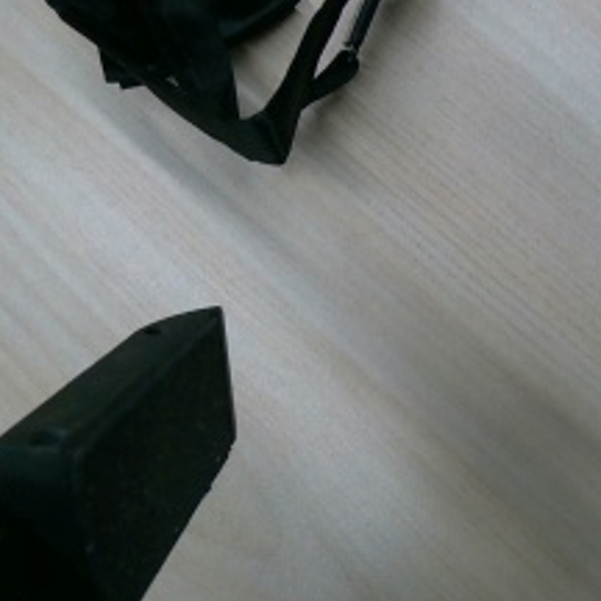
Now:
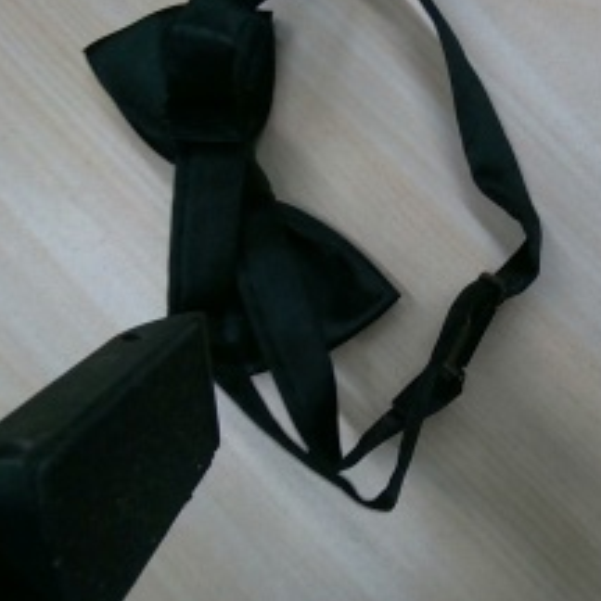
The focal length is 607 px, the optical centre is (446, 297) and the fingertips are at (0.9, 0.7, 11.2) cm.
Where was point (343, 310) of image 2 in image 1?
[234, 7]
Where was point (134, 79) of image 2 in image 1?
out of view
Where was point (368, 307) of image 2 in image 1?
[263, 5]
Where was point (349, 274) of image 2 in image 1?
out of view
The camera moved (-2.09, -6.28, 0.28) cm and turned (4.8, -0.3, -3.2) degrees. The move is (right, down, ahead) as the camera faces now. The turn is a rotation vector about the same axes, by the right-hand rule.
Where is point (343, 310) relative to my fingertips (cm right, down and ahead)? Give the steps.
Match in image 1: (234, 7)
Lens distortion: small
Corrected for the turn = (234, 7) rotated by (-4.8, 0.3, 3.2) degrees = (260, 57)
Shift in y = 57 − 310 = -253 px
Pixels from centre = 57 − 297 = -240 px
Depth = (focal length × move down − pixels from centre × move ahead) / shift = (607 × (-6.28) − (-240) × 0.28) / (-253) = (-3811.96 − (-67.2)) / (-253) = -3744.76 / (-253) = 14.8 cm
Right of the camera = (x − centre x) × depth / focal length = (343 − 446) × 14.8 / 607 = -2.5 cm
Down from the camera = (y − centre y) × depth / focal length = (310 − 297) × 14.8 / 607 = 0.3 cm
Offset = (right, down, depth) − fingertips = (-2.5, 0.3, 14.8) − (0.9, 0.7, 11.2) = (-3.4, -0.4, 3.6) cm
If I closed now, would that point be between the fingertips? no
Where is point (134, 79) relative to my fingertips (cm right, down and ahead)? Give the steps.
Match in image 1: out of view, so can't triangulate
Depth ≈ 15.1 cm
Right of the camera = (x − centre x) × depth / focal length = (134 − 446) × 15.1 / 607 = -7.8 cm
Down from the camera = (y − centre y) × depth / focal length = (79 − 297) × 15.1 / 607 = -5.4 cm
Offset = (right, down, depth) − fingertips = (-7.8, -5.4, 15.1) − (0.9, 0.7, 11.2) = (-8.7, -6.1, 3.9) cm
If I closed now, would that point be between the fingertips? no
